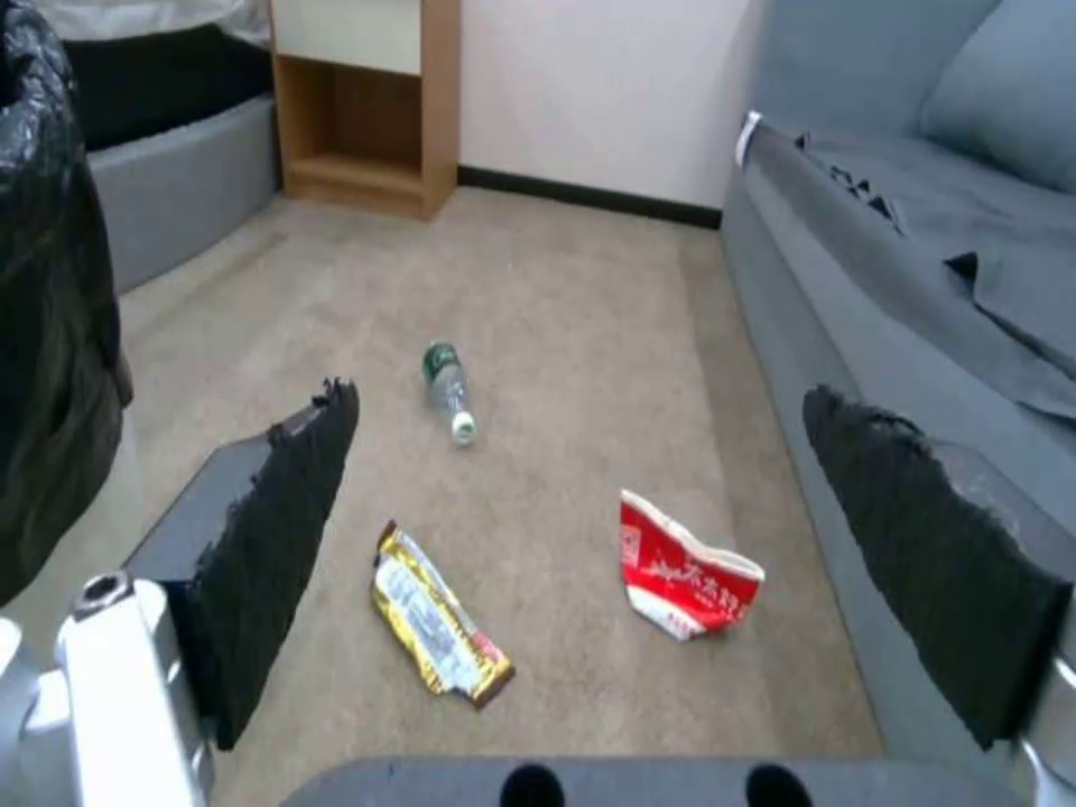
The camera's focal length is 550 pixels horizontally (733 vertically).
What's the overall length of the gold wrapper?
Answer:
roughly 18 centimetres
